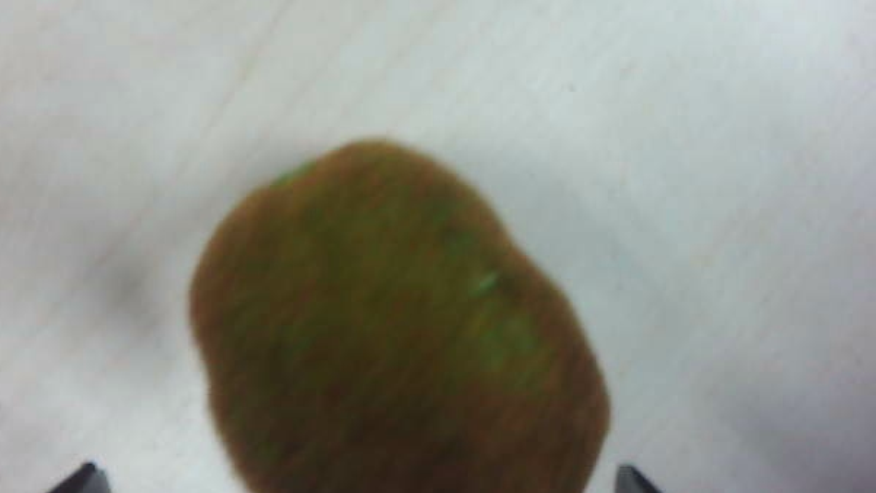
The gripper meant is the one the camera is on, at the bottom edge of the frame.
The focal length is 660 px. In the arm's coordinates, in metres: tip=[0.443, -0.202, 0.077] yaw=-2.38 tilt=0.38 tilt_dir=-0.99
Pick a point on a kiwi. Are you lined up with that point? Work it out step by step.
Kiwi: at (397, 347)
Going straight down, the gripper lands at: (358, 446)
Error right in the picture ≈ 0.006 m
Error up in the picture ≈ 0.015 m
Picture right, in the arm's axes = (cos(yaw), sin(yaw)) = (cos(-2.38), sin(-2.38)) = (-0.724, -0.690)
Picture up, in the arm's axes = (-sin(yaw), cos(yaw)) = (0.690, -0.724)
Move = error right · picture right + error up · picture up = 0.006 · (-0.724, -0.690) + 0.015 · (0.690, -0.724) = (0.006, -0.015) m
Target = tip + move = (0.443, -0.202) + (0.006, -0.015) = (0.449, -0.217) m
Distance to move = √(0.006² + (-0.015)²) = 0.016 m
Lined up (within 0.02 m)? 0.016 < 0.02, so yes
